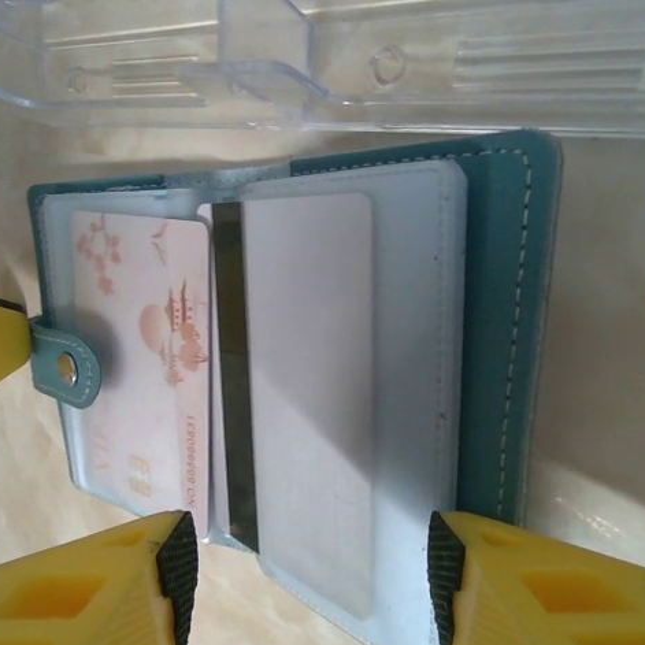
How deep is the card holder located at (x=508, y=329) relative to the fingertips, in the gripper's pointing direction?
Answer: About 0.012 m
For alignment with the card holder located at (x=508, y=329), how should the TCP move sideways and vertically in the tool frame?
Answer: 0.032 m to the right and 0.034 m up
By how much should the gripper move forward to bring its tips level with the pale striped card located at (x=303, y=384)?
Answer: About 0.028 m
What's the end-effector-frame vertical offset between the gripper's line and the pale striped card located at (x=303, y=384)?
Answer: 0.014 m up
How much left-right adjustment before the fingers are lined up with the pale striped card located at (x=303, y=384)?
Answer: 0.002 m to the left
